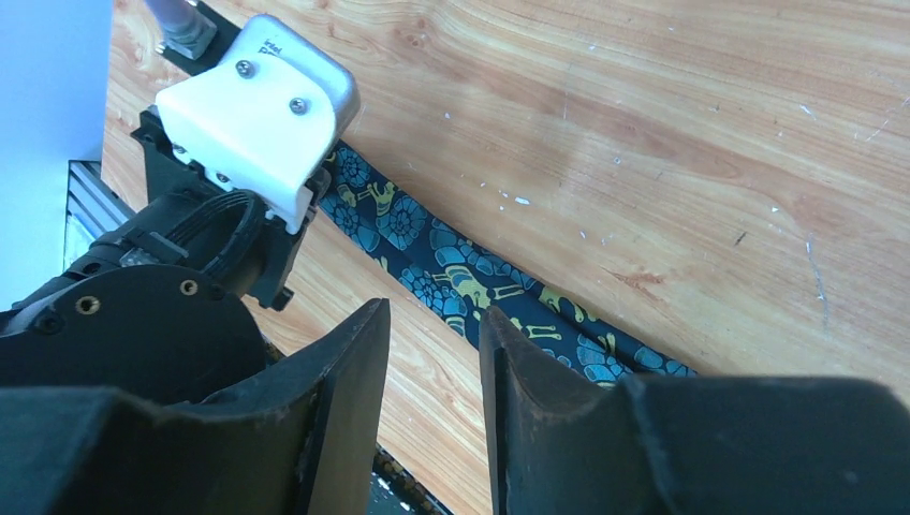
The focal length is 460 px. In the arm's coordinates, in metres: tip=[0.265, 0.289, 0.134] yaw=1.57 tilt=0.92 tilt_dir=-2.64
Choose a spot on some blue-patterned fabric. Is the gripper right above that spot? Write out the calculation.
Blue-patterned fabric: at (459, 278)
Where the gripper would land: (561, 268)
Error right in the picture ≈ -0.057 m
Error up in the picture ≈ -0.008 m
Picture right, in the arm's axes = (cos(yaw), sin(yaw)) = (cos(1.57), sin(1.57)) = (0.001, 1.000)
Picture up, in the arm's axes = (-sin(yaw), cos(yaw)) = (-1.000, 0.001)
Move = error right × picture right + error up × picture up = -0.057 × (0.001, 1.000) + (-0.008) × (-1.000, 0.001) = (0.008, -0.057) m
Target = tip + move = (0.265, 0.289) + (0.008, -0.057) = (0.273, 0.232) m
Length of the move = √(0.008² + (-0.057)²) = 0.058 m
Lined up (within 0.02 m)? 0.058 ≥ 0.02, so no
